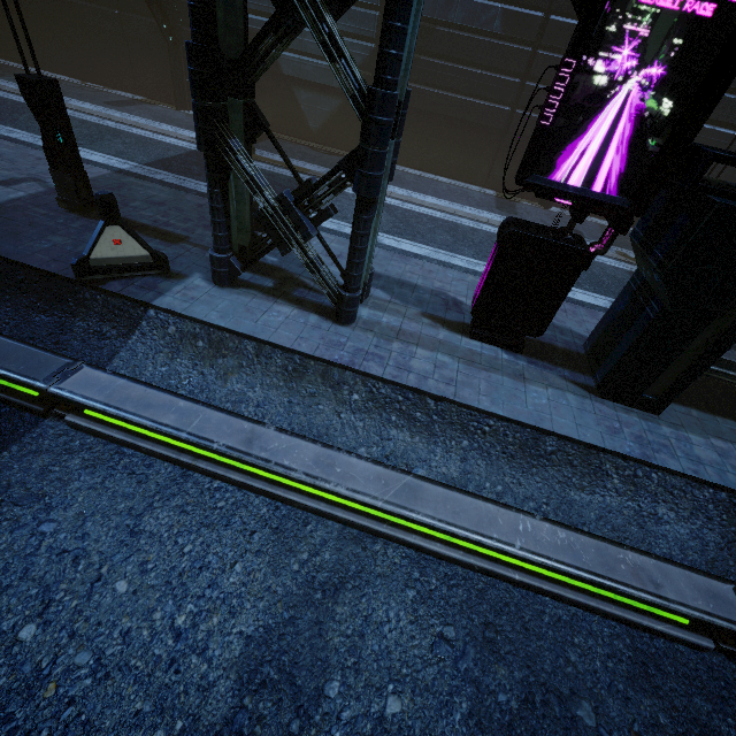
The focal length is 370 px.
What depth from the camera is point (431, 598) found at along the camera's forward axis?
15.8 ft

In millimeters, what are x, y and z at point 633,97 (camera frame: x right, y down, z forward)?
(3517, -3593, 4883)

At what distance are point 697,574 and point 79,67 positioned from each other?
96.6ft

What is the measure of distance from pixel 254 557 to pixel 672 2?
8.44 meters

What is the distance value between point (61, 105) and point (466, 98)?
1414 centimetres

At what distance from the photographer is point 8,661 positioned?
12.1 ft

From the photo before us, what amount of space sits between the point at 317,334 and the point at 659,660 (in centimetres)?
674

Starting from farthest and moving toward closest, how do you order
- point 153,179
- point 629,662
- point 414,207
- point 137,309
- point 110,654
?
point 414,207 > point 153,179 > point 137,309 > point 629,662 > point 110,654

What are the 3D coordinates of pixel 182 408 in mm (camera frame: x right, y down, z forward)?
(-2750, 605, 5449)

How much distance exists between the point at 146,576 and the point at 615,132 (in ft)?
27.8

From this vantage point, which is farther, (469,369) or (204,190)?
(204,190)

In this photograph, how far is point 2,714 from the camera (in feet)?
11.3

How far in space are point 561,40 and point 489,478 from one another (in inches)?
648

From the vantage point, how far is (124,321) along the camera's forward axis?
6.71 meters

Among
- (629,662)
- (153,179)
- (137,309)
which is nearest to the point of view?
(629,662)

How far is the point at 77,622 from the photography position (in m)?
4.02

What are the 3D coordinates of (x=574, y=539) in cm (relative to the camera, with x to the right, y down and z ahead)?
(280, 234, 500)

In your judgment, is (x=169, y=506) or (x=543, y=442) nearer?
(x=169, y=506)

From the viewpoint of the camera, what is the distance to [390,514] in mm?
4926

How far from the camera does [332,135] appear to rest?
17484mm

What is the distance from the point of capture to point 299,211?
6.09 meters

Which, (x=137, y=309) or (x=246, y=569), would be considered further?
(x=137, y=309)

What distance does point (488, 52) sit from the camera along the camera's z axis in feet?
46.5
